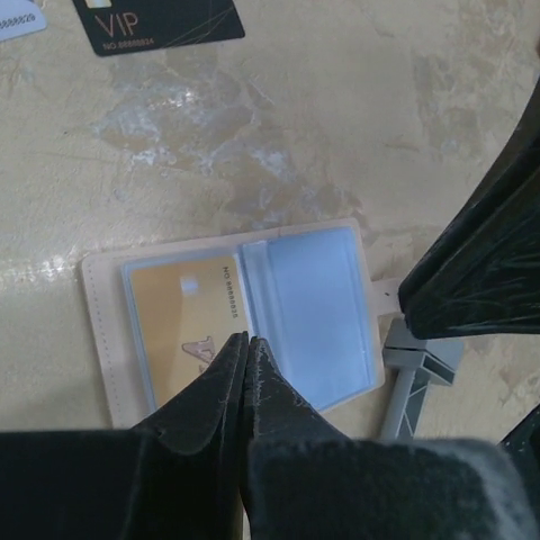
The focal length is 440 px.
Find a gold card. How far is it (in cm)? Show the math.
Location: (189, 300)
Endpoints: (142, 338), (247, 318)
Size in pixels = sqrt((247 - 142)^2 + (338 - 318)^2) = 107 px
Real size: about 5.0 cm
Distance from the camera = focal length * real size / size in pixels = 440 * 5.0 / 107 = 20.6 cm
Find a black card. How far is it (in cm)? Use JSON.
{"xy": [122, 27], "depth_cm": 20.1}
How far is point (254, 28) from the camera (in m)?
0.241
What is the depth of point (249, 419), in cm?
8.0
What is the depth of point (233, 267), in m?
0.217
